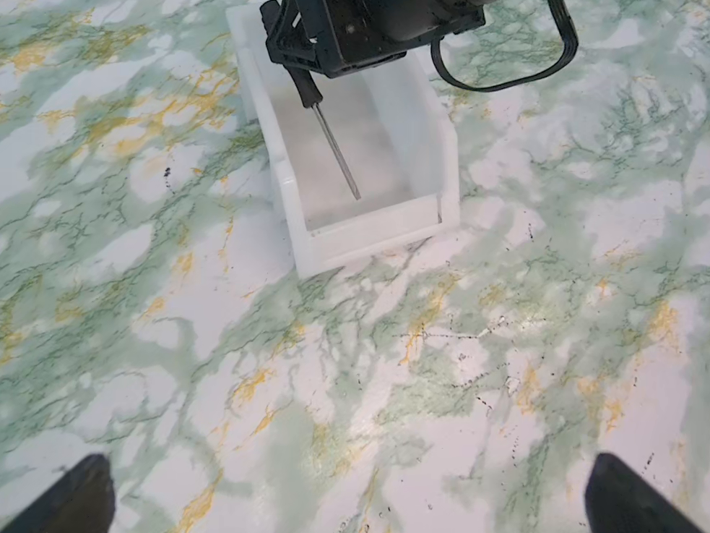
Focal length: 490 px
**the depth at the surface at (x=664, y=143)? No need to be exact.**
44 centimetres

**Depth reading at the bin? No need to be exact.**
33 centimetres

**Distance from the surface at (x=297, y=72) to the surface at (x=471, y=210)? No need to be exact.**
17 centimetres

